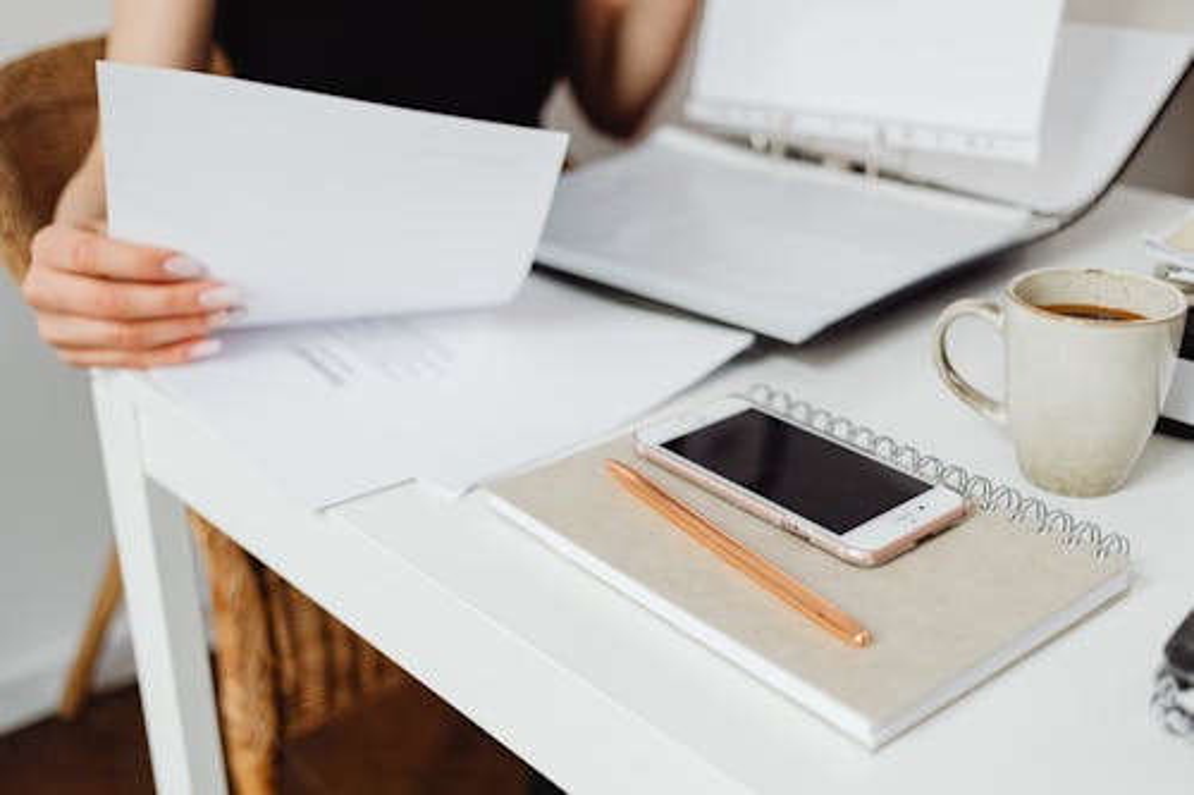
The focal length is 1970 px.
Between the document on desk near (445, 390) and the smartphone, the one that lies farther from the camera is the document on desk.
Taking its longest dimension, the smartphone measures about 13.5 centimeters.
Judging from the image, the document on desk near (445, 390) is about 28.1 centimeters long.
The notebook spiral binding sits 87.9 centimeters from the camera.
